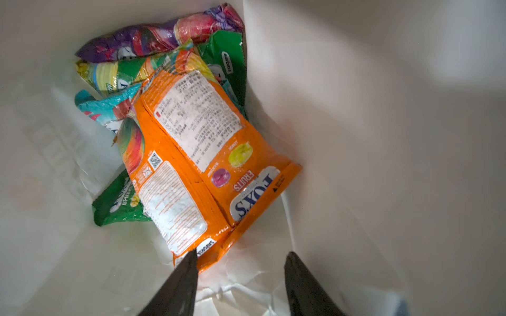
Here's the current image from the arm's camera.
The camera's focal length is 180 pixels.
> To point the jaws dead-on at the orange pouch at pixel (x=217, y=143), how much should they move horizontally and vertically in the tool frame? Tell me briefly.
Translate 1.8 cm to the left and 3.6 cm up.
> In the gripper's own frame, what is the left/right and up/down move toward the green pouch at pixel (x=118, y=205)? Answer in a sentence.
Move the gripper 13.5 cm to the left and 4.6 cm down.
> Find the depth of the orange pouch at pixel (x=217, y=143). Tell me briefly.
13.6 cm, roughly.
